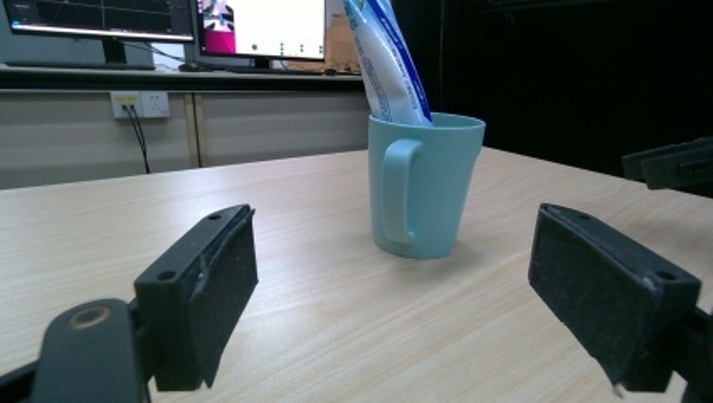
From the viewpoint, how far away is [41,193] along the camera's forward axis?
375 millimetres

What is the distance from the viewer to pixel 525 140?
1.100 metres

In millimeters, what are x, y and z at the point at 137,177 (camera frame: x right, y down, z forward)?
(-266, -30, 439)

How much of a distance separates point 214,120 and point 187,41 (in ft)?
1.413

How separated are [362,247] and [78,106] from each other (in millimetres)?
1251

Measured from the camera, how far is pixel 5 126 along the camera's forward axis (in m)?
1.045

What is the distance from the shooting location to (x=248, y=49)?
5.391ft

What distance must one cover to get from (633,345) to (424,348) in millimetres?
137

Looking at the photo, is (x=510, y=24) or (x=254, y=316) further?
(x=510, y=24)

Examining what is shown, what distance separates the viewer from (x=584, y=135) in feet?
3.090

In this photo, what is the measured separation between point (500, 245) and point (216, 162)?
4.428 ft

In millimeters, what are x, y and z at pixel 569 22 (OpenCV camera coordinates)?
(556, -470, 947)

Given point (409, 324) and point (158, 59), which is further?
point (158, 59)

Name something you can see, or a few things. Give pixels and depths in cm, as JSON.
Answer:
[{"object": "mug", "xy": [426, 183], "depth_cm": 24.9}]

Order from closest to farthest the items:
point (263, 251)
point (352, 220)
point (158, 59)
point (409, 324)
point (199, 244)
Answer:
point (199, 244), point (409, 324), point (263, 251), point (352, 220), point (158, 59)

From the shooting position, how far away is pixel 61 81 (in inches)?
39.93

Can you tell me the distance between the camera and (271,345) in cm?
18.7

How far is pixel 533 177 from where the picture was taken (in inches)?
20.07
